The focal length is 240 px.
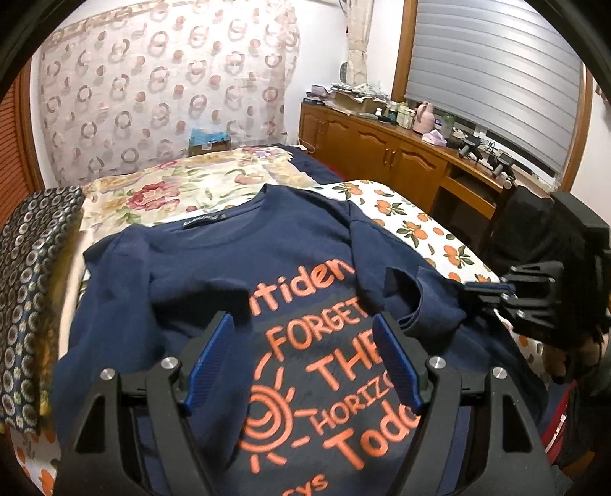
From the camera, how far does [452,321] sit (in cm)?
17.1

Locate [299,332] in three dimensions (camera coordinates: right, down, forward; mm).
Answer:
(-3, 63, 181)

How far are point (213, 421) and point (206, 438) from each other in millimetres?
14

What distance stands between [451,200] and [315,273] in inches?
54.91

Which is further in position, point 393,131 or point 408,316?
point 393,131

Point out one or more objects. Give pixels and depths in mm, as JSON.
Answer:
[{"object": "navy shirt", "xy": [214, 267], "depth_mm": 225}]

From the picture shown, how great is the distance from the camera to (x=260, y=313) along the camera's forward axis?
7.53 inches

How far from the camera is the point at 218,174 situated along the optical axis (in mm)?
1022

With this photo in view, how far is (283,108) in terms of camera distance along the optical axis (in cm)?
180.1

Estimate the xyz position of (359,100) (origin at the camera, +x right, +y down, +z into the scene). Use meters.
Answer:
(0.394, -1.074, 1.361)

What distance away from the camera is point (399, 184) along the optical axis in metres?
1.32

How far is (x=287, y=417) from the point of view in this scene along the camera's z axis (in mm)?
132

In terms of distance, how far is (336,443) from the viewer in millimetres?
118

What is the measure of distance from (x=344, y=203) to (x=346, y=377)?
0.24 m

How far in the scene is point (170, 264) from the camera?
0.718 feet

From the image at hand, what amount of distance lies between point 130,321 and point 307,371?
14.3cm

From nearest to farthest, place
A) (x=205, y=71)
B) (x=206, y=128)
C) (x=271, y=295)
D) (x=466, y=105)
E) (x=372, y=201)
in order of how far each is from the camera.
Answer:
(x=271, y=295) → (x=372, y=201) → (x=466, y=105) → (x=205, y=71) → (x=206, y=128)

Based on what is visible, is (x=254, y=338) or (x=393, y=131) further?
(x=393, y=131)
